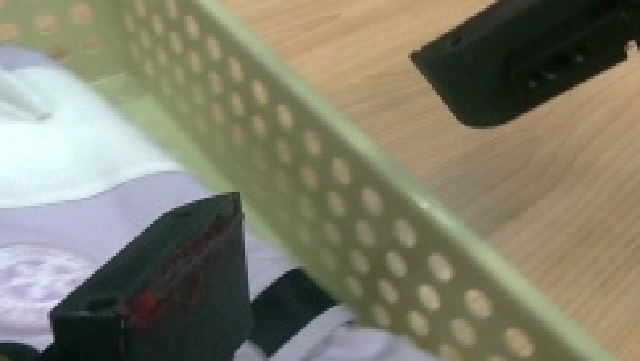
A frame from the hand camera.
what is distance of the spot at pixel (314, 262) to the camera
Measure in centimeters.
=> 22.7
what is distance of the glove at (17, 222) to the camera
Measure in centimeters.
=> 16.4
what is distance of the spot at pixel (254, 54) to the camera
Measure in centimeters.
=> 19.9
what is distance of the spot at pixel (217, 35) to the camera
Measure in centimeters.
=> 21.5
what is distance of the spot at pixel (109, 51) to the camera
Measure in centimeters.
=> 30.2
what is distance of the spot at pixel (227, 1) to the camera
Measure in centimeters.
=> 36.8
